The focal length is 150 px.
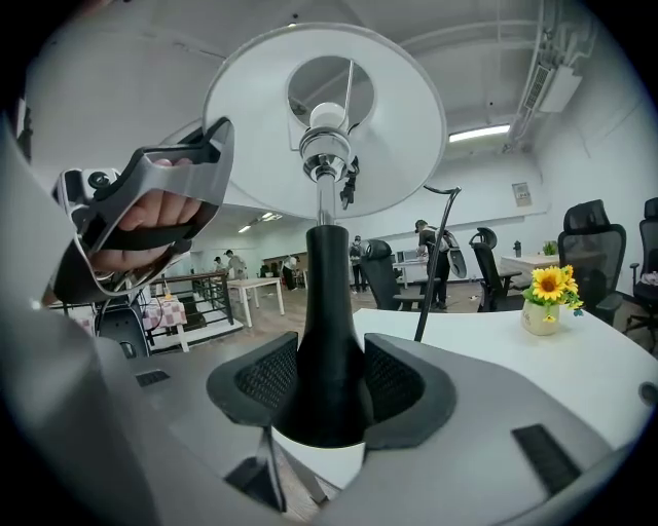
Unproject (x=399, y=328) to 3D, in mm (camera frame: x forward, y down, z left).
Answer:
(476, 241, -235)

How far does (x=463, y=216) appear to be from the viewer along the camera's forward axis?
2.885 metres

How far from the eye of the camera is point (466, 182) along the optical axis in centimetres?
270.6

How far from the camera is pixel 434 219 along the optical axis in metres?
3.322

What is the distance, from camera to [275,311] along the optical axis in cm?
317.8

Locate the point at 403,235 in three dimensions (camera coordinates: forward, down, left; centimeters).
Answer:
(389.1, -56.7, -194.5)

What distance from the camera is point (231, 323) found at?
2313 mm

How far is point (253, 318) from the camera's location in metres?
2.766

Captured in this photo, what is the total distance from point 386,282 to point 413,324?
31.86 inches

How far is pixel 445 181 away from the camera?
9.846ft

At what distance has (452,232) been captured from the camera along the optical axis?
3.106 metres

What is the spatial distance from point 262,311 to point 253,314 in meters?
0.220

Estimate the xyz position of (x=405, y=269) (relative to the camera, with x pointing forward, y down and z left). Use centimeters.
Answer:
(378.3, 32.4, -194.5)

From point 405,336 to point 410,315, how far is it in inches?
6.73

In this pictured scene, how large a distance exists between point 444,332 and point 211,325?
3232mm

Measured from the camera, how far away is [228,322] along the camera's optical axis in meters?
2.401

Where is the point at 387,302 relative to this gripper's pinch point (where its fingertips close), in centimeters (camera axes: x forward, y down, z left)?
(104.8, 30.3, -45.3)

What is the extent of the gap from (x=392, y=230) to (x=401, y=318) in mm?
3887

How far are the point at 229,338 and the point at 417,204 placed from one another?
4.763 metres
